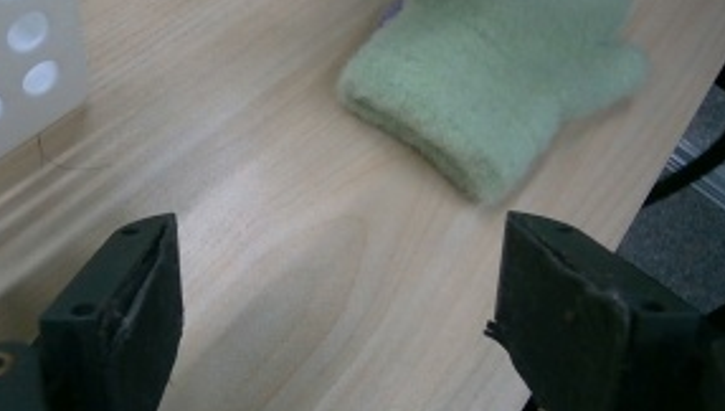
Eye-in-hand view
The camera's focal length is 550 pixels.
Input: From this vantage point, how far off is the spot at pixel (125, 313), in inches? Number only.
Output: 3
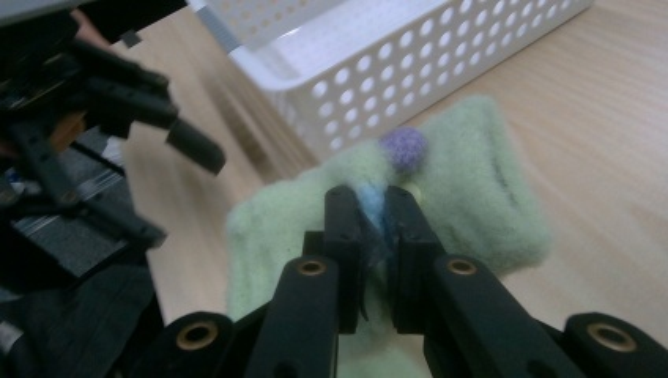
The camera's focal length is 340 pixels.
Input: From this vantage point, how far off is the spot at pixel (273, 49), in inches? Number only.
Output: 14
